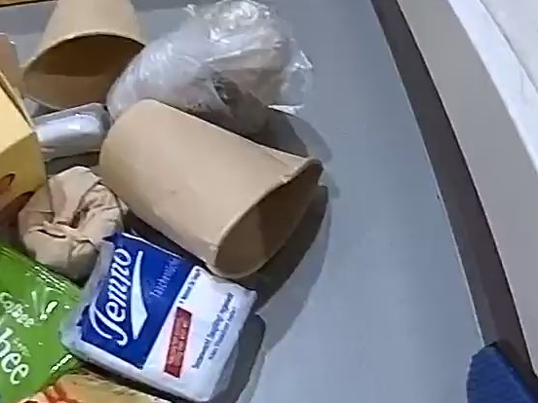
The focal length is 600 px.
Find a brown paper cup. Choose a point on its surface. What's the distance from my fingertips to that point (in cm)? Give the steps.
Where the fingertips would meet: pixel (231, 352), depth: about 12.9 cm
Brown paper cup: pixel (231, 197), depth: about 25.3 cm
Forward = object depth - fingertip depth = 25.3 - 12.9 = 12.4 cm
Right of the fingertips: about 0.1 cm
Down from the fingertips: about -3.2 cm
Total distance = sqrt(forward^2 + right^2 + down^2) = sqrt(12.4^2 + 0.1^2 + (-3.2)^2) = 12.8 cm
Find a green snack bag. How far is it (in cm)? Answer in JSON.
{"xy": [3, 307], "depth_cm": 26.7}
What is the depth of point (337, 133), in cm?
34.2
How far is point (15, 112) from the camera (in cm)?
26.6
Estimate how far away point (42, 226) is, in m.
0.285
